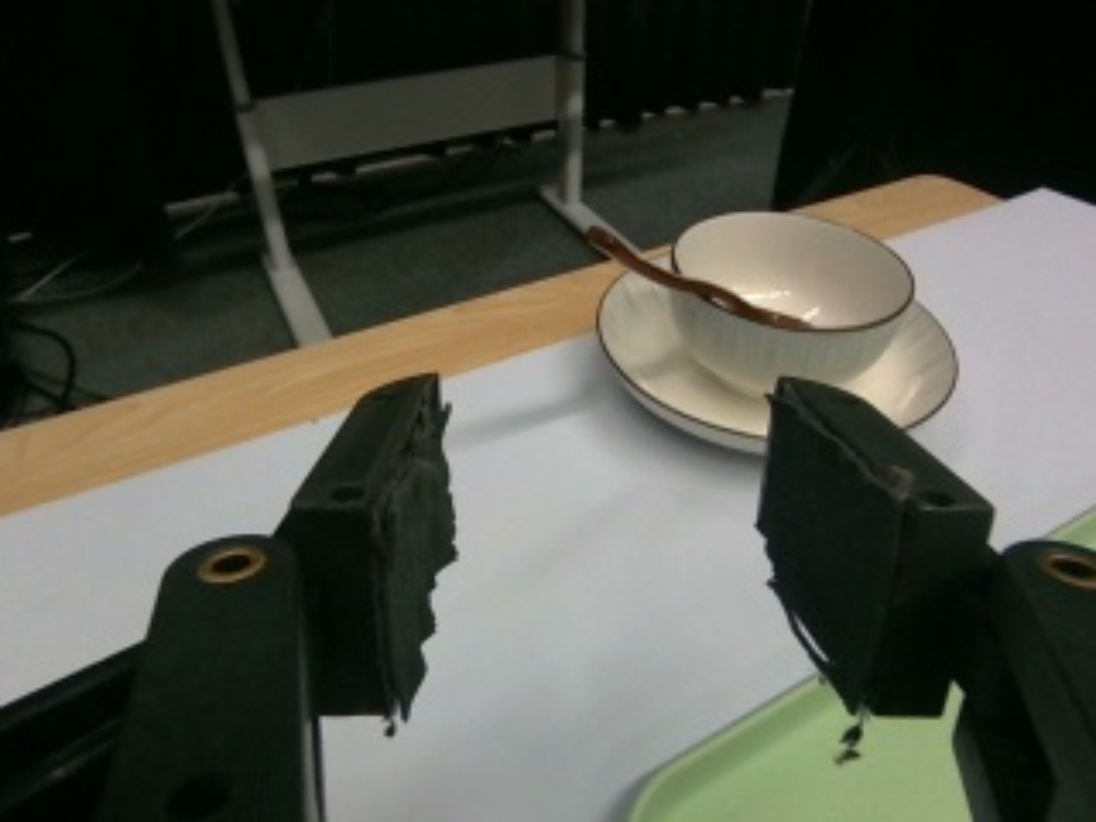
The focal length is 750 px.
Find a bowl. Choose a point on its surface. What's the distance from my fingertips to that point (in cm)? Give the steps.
Where the fingertips would meet: pixel (601, 460), depth ≈ 11.4 cm
Bowl: pixel (813, 268), depth ≈ 39.6 cm
Ahead = object depth - fingertip depth = 39.6 - 11.4 = 28.2 cm
Right of the fingertips ≈ 13.7 cm
Down from the fingertips ≈ -8.4 cm
Total distance = √(ahead² + right² + down²) = √(28.2² + 13.7² + (-8.4)²) = 32.5 cm
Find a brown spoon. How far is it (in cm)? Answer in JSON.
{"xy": [717, 296], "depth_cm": 33.1}
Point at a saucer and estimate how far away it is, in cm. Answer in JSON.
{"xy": [909, 385], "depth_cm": 36.7}
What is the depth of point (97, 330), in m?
1.566
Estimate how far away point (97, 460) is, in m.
0.385
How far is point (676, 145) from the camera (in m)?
2.317
